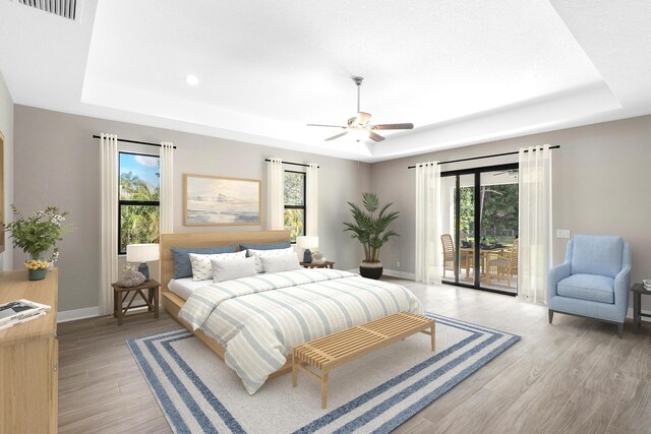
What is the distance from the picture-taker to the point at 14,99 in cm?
368

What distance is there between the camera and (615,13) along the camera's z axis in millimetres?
2080

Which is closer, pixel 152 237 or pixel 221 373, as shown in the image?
pixel 221 373

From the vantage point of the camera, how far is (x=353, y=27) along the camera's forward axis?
107 inches

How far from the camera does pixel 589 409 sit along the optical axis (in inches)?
92.4

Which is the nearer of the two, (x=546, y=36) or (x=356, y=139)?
(x=546, y=36)

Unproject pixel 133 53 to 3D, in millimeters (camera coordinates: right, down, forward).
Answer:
(-1823, -1557, 3193)

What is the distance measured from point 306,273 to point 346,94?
2.33m

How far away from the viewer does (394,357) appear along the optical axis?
10.3ft

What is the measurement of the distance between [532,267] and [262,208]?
14.4 ft

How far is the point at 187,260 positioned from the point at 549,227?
5.23 metres

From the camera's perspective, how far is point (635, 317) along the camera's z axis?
3.75 metres

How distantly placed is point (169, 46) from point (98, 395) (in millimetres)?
2955

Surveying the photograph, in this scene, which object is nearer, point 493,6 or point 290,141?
point 493,6

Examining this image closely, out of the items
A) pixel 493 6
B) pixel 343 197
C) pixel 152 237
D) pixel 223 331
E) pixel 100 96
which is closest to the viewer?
pixel 493 6

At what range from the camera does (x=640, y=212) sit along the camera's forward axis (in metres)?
4.23

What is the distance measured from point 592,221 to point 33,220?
642 cm

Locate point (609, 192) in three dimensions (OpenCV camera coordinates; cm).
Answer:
(378, -32, 446)

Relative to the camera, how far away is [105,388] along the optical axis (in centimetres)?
261

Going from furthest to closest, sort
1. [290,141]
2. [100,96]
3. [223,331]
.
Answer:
1. [290,141]
2. [100,96]
3. [223,331]

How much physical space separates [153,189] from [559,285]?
5.49 m

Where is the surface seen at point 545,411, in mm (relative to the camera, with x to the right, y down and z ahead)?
(1524, 1345, 2324)

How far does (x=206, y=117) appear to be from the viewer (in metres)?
4.73
